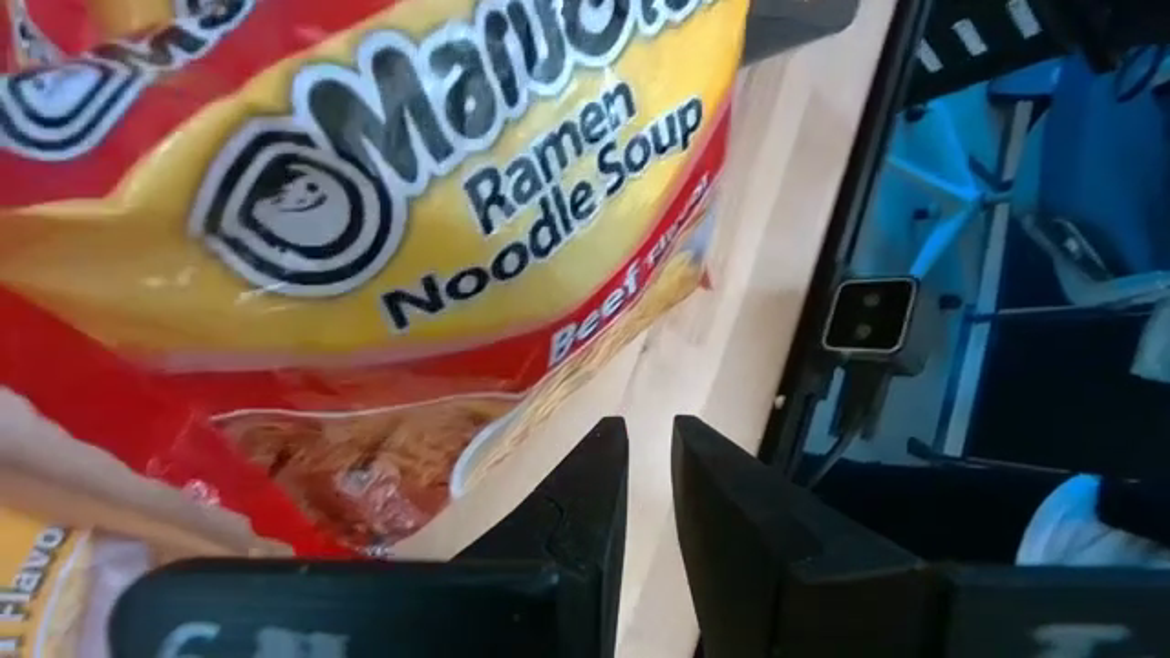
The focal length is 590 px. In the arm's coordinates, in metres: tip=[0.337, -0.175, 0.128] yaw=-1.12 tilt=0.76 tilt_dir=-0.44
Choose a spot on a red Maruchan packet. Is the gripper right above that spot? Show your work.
Red Maruchan packet: pixel (63, 456)
Where the gripper would land: (408, 416)
Gap right in the image ≈ -0.095 m
Gap up in the image ≈ -0.008 m
Image right, in the arm's axes = (cos(yaw), sin(yaw)) = (cos(-1.12), sin(-1.12)) = (0.436, -0.900)
Image up, in the arm's axes = (-sin(yaw), cos(yaw)) = (0.900, 0.436)
Move = gap right × image right + gap up × image up = -0.095 × (0.436, -0.900) + (-0.008) × (0.900, 0.436) = (-0.049, 0.082) m
New position = tip + move = (0.337, -0.175) + (-0.049, 0.082) = (0.288, -0.093) m
Length of the move = √((-0.049)² + 0.082²) = 0.096 m
Lined up (within 0.02 m)? 0.096 ≥ 0.02, so no
